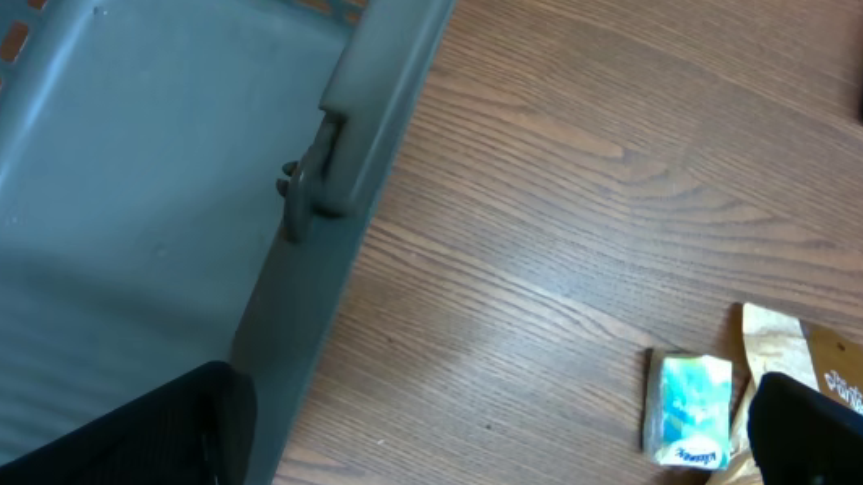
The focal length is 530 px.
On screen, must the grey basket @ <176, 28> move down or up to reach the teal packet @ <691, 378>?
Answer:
down
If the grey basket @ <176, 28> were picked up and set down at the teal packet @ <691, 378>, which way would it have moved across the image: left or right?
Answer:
right
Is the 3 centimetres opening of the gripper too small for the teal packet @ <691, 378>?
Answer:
yep
